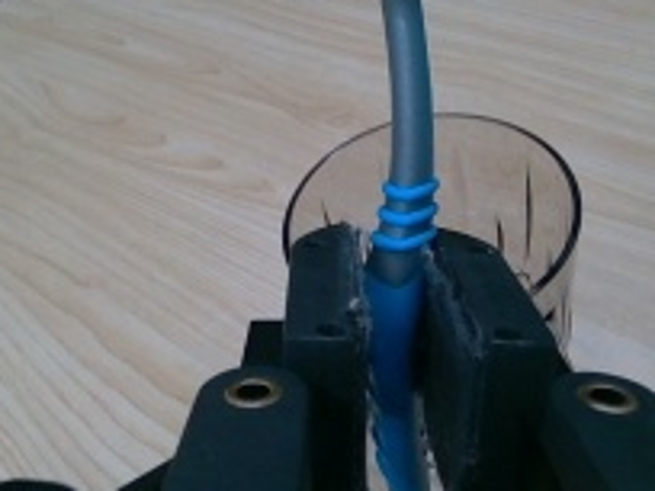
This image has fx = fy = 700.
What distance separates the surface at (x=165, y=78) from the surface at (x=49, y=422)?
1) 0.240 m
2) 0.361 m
1) 0.240 m
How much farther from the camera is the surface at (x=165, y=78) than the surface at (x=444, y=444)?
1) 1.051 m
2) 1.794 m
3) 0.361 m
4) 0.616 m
3) 0.361 m
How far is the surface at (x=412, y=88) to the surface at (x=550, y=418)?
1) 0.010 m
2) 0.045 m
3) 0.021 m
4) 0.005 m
2) 0.045 m
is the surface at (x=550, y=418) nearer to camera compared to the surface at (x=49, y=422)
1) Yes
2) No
1) Yes
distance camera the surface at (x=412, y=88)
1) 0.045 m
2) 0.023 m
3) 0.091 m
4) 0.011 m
3) 0.091 m
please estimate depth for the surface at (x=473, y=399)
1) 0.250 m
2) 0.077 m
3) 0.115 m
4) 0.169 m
2) 0.077 m
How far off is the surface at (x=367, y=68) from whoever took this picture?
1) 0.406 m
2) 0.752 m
1) 0.406 m
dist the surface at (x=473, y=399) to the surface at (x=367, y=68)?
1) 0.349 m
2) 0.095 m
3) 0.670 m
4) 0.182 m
1) 0.349 m
